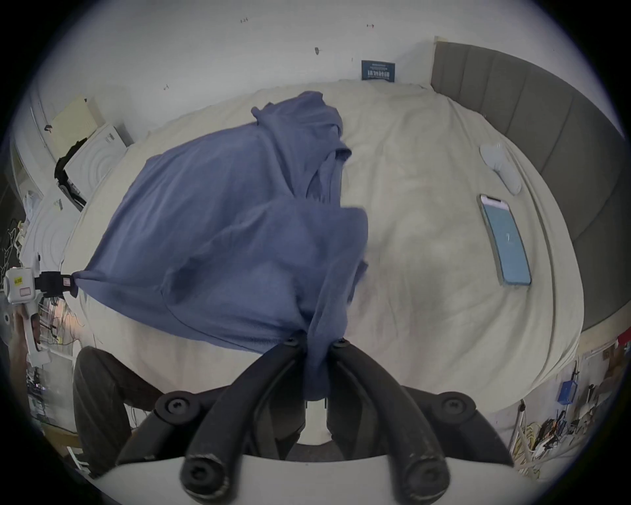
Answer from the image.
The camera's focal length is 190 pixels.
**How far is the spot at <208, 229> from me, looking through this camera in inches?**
approx. 8in

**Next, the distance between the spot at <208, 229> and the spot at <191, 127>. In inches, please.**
approx. 25in

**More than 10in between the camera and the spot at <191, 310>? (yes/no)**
no

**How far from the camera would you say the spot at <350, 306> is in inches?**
approx. 7in

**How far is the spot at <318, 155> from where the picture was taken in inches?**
approx. 10in

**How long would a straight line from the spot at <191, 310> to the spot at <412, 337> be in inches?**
approx. 8in

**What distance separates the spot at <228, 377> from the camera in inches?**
approx. 6in

